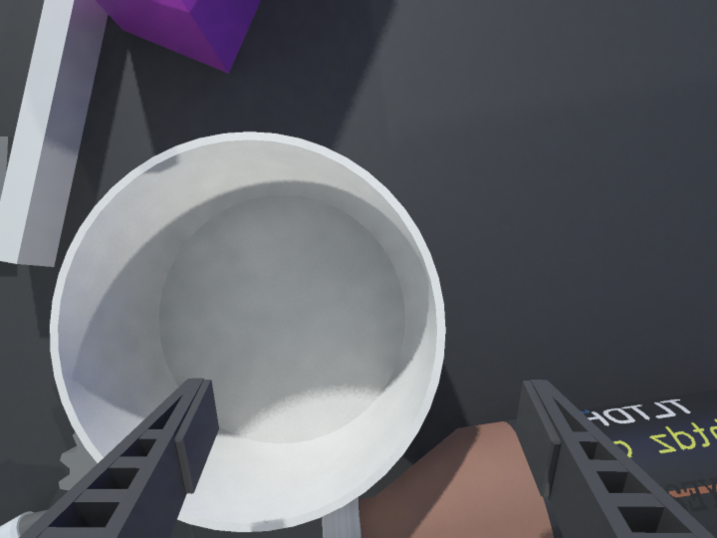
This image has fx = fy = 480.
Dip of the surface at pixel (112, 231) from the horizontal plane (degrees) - 89 deg
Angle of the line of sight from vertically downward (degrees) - 3 deg
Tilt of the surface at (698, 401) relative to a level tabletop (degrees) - 84 deg
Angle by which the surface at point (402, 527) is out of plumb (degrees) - 49 deg
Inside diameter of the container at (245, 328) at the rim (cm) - 11.7 cm
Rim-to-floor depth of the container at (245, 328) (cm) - 5.9 cm
